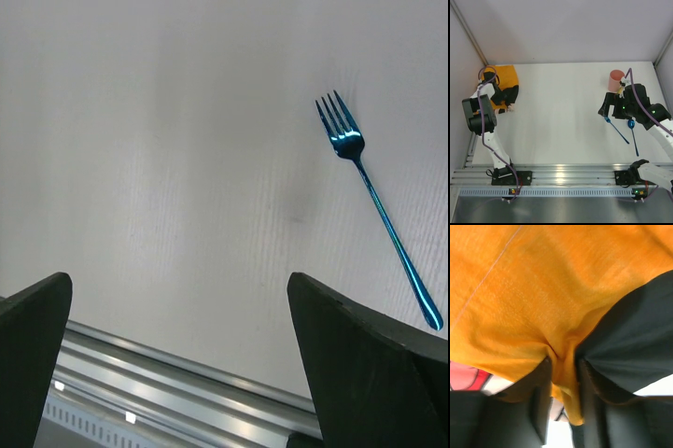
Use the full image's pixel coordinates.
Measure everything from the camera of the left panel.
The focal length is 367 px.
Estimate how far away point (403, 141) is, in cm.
28.9
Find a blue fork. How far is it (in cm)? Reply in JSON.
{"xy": [374, 201], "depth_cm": 30.3}
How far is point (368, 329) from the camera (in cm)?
8.7
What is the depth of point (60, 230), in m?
0.44
